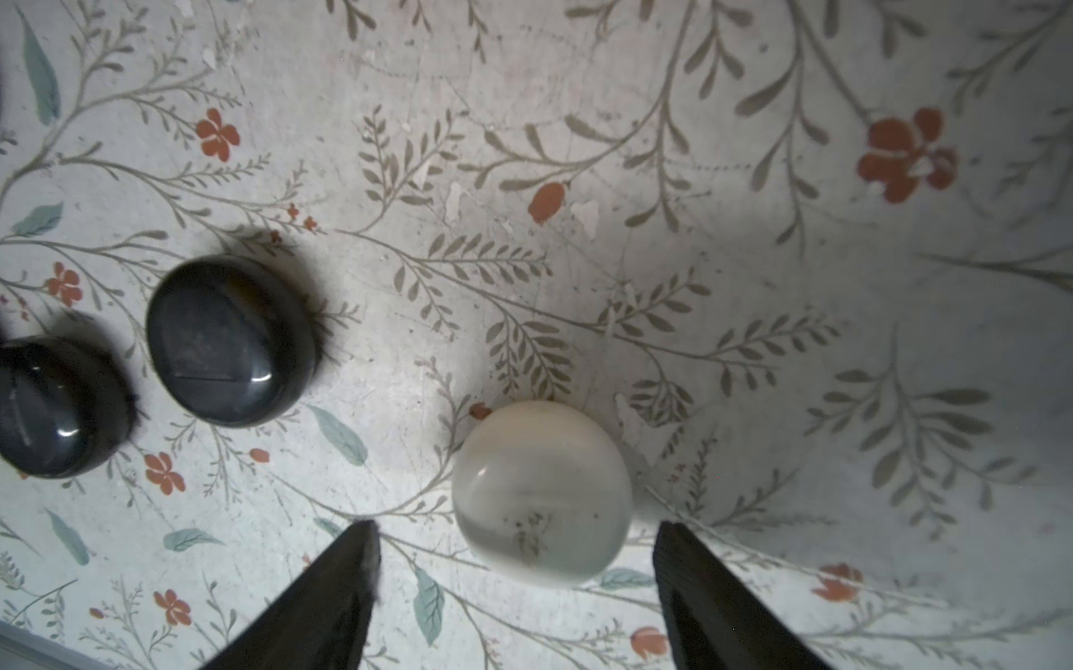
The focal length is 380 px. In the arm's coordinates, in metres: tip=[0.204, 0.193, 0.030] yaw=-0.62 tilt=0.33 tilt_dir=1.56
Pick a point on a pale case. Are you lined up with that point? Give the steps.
Pale case: at (540, 492)
Going straight down, the gripper lands at: (524, 533)
Error right in the picture ~ 0.003 m
Error up in the picture ~ 0.011 m
Picture right, in the arm's axes = (cos(yaw), sin(yaw)) = (cos(-0.62), sin(-0.62)) = (0.814, -0.581)
Picture up, in the arm's axes = (-sin(yaw), cos(yaw)) = (0.581, 0.814)
Move = error right * picture right + error up * picture up = 0.003 * (0.814, -0.581) + 0.011 * (0.581, 0.814) = (0.009, 0.007) m
New position = tip + move = (0.204, 0.193) + (0.009, 0.007) = (0.213, 0.200) m
Distance to move = sqrt(0.009**2 + 0.007**2) = 0.011 m
Lined up (within 0.02 m)? 0.011 < 0.02, so yes
